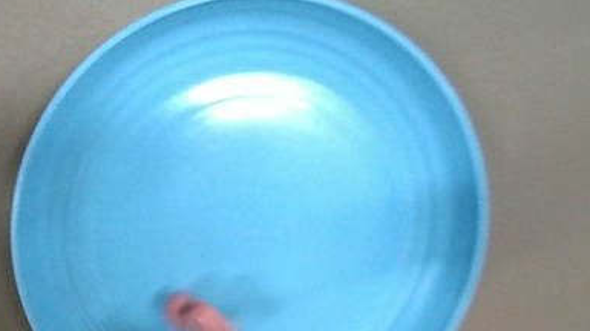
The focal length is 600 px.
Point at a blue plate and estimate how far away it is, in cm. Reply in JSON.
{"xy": [258, 152], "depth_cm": 25.2}
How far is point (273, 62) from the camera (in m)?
0.241
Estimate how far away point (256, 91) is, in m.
0.244
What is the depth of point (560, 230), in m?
0.290
